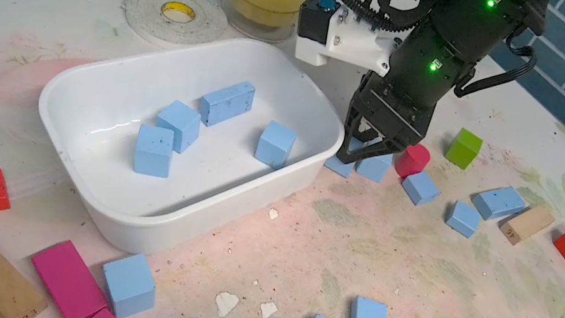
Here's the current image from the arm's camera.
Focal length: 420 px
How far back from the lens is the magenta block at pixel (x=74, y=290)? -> 29.9cm
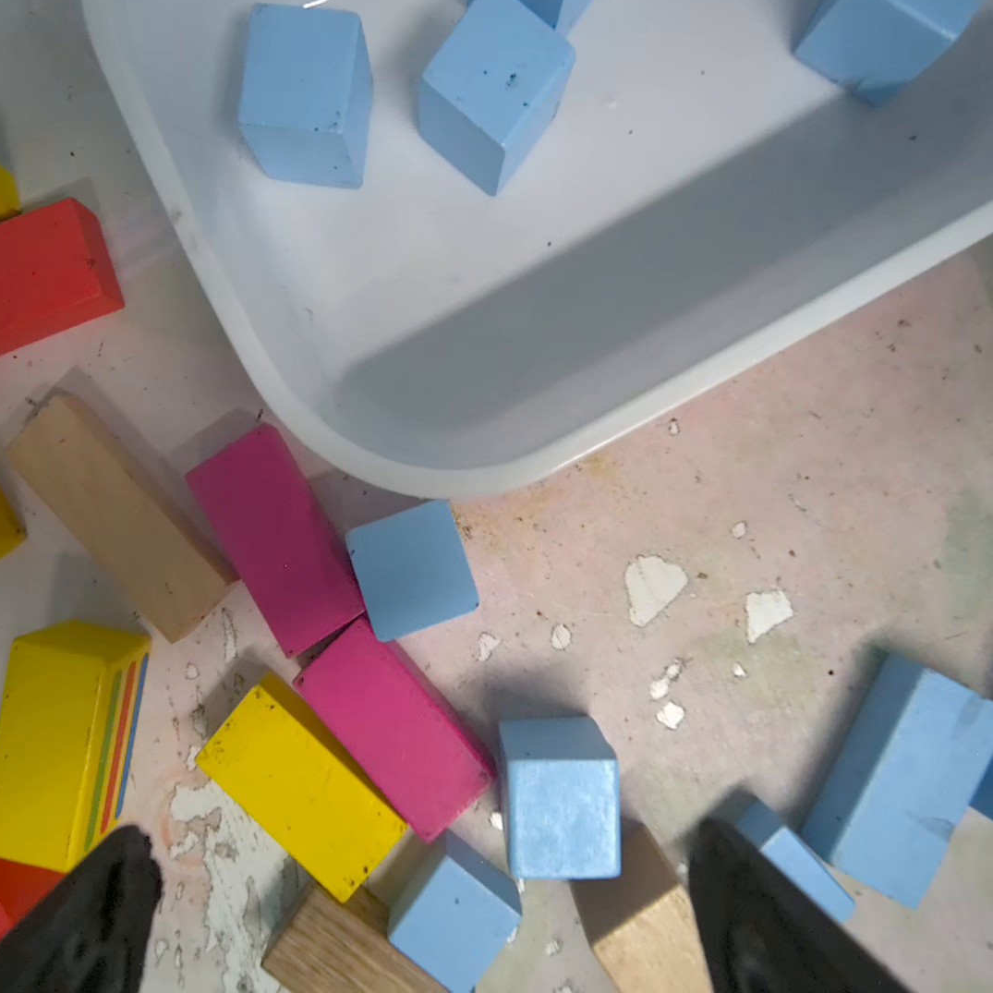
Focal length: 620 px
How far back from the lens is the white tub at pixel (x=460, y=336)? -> 19.1cm
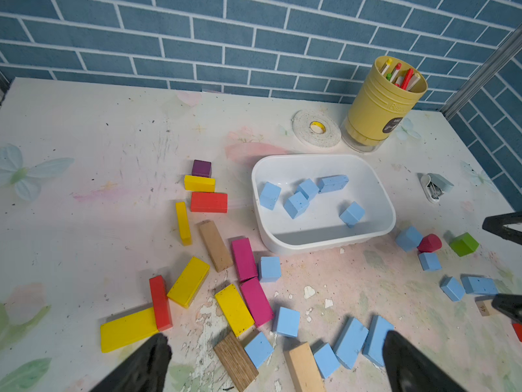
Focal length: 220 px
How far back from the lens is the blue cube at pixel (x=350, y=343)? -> 31.5cm
